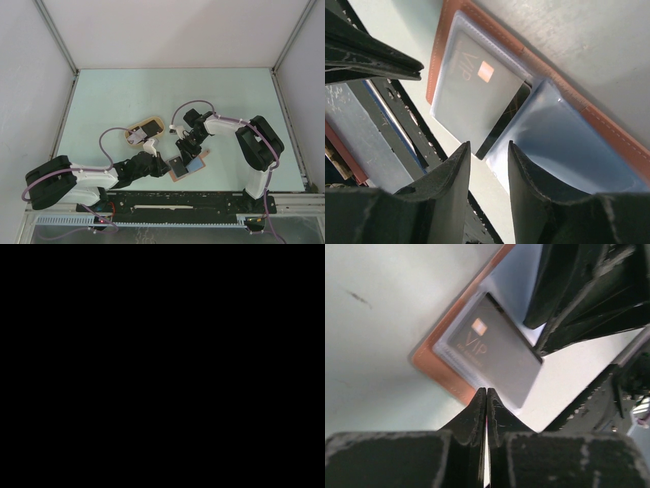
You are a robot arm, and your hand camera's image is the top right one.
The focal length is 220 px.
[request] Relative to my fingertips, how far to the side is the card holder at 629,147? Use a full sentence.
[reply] The left/right gap between the gripper fingers and the card holder at 629,147 measures 2.7 inches to the right.
